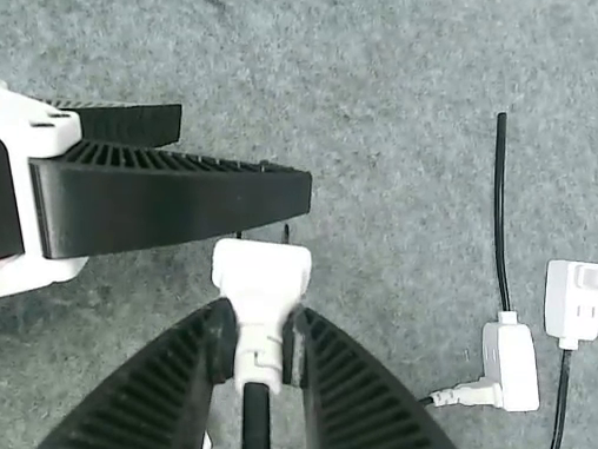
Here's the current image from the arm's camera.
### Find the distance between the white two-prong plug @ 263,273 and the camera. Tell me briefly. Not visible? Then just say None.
5.3in.

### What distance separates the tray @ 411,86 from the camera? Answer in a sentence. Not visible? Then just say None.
None

